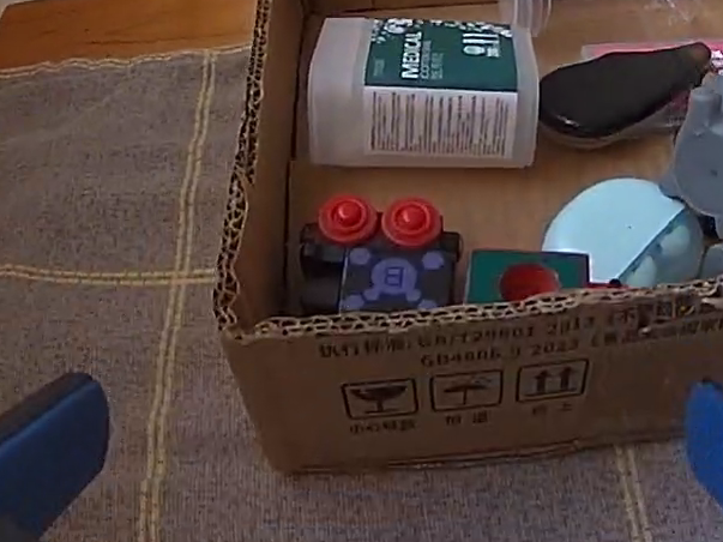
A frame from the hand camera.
Grasp planning: width of the white bottle, in cm? 8.1 cm.
How far off is the cardboard box from whoever took this picture, in cm? 24.0 cm.
how far between the grey checked blanket @ column 58, row 228 and the white bottle @ column 397, row 88
Give it in cm. 15.5 cm.
